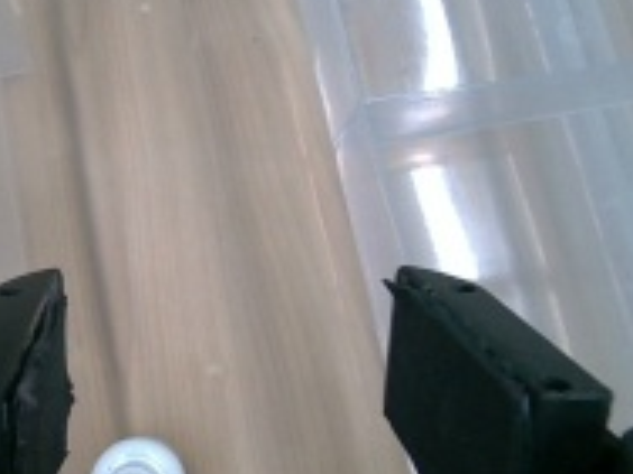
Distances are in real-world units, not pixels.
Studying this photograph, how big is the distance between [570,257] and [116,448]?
8.08 inches

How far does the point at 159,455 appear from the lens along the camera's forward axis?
226 mm

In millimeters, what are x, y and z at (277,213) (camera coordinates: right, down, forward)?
(-17, -10, 310)

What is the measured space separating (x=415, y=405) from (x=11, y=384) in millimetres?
53

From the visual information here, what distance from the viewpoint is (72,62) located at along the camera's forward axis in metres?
0.309

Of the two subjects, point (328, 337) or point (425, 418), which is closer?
point (425, 418)

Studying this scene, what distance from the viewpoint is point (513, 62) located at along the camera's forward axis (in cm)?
34.9

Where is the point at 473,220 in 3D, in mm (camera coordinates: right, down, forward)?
(63, -7, 326)

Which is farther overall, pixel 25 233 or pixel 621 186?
pixel 621 186

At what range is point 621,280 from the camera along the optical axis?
0.332 metres

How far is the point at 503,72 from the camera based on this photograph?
0.346 meters

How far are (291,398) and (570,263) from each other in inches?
5.12

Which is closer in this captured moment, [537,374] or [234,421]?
[537,374]

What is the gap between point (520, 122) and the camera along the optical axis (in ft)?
1.121

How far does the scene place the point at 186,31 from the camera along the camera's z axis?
1.058 ft

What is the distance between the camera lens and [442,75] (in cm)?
34.1

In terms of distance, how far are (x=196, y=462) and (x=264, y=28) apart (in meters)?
0.188

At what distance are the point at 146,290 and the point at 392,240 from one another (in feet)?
0.341

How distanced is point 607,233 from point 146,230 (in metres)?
0.193

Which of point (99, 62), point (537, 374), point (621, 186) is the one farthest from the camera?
point (621, 186)

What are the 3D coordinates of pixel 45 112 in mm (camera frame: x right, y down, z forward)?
(-116, -54, 301)

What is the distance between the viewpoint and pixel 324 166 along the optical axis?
0.319 m

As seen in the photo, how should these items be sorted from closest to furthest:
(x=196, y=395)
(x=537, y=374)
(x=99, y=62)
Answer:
(x=537, y=374)
(x=196, y=395)
(x=99, y=62)
